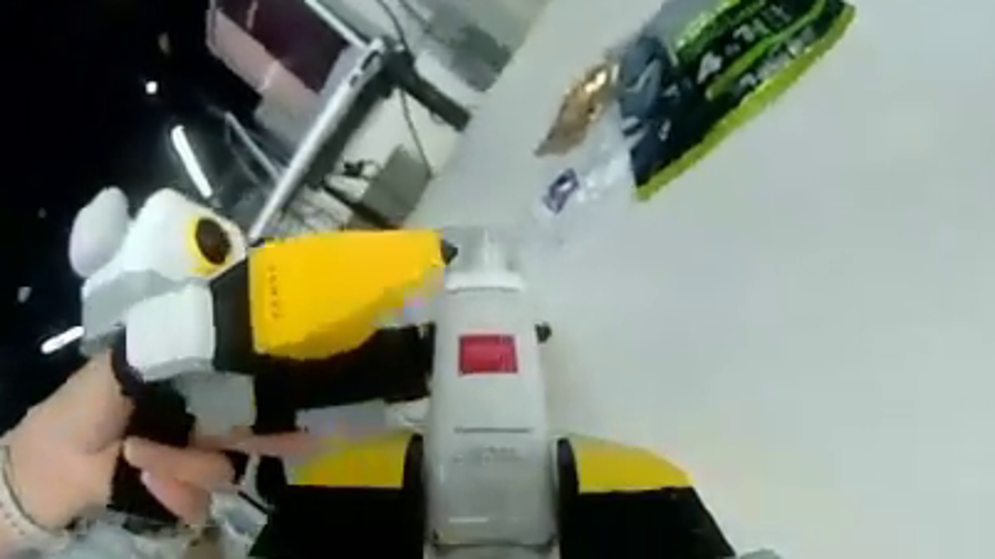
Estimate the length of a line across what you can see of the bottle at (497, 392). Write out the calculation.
Real size ≈ 2.5 cm
Edges: (431, 392), (543, 392)
Apparent size = 543 − 431 = 112 px
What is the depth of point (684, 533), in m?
0.066
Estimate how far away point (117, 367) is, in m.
0.144
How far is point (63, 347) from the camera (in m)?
3.238
